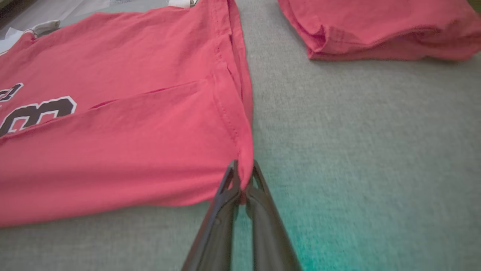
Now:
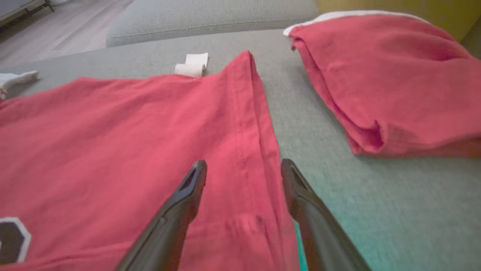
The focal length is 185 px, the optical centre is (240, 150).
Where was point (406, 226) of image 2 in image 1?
[340, 102]
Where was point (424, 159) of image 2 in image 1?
[369, 61]
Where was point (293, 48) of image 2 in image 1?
out of view
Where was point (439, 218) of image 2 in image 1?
[371, 98]
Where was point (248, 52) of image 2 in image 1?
out of view
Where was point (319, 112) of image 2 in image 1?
[287, 33]
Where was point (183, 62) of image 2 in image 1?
[177, 6]
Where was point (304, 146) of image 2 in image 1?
[270, 56]
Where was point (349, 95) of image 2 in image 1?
[309, 13]
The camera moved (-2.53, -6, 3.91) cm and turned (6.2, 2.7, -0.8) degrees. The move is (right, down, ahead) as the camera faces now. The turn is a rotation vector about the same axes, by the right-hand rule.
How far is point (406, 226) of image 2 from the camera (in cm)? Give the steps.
In image 1: (340, 102)
Lens distortion: too large to triangulate
Depth by eye ≈ 9.8 cm
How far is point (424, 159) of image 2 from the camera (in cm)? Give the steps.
In image 1: (369, 61)
Lens distortion: too large to triangulate
Depth by eye ≈ 12.0 cm
